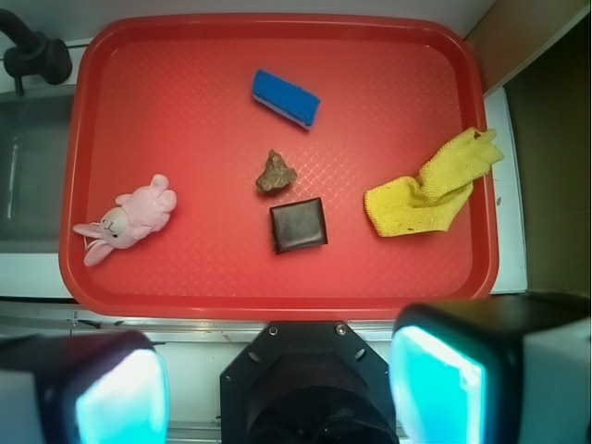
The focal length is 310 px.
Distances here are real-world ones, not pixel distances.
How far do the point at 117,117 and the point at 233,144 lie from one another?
13.0cm

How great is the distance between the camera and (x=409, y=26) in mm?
314

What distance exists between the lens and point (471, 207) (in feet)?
1.02

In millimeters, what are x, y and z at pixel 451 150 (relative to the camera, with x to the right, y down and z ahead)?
(173, -77, 301)

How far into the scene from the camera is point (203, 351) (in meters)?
0.29

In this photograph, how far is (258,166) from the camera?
0.31 metres

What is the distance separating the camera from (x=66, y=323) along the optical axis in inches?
11.51

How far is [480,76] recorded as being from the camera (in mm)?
317

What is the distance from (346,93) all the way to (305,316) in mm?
233

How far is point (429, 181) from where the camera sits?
0.977 feet

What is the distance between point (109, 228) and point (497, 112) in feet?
1.40

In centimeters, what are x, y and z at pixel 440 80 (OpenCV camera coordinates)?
(17.7, -16.1, 32.5)

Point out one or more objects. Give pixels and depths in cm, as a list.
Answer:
- yellow cloth [430,191]: 29.6 cm
- black block [298,224]: 28.8 cm
- blue sponge [286,97]: 30.8 cm
- brown rock [276,173]: 29.5 cm
- pink plush bunny [129,217]: 28.0 cm

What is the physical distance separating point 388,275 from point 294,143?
0.542ft

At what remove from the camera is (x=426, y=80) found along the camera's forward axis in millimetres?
325
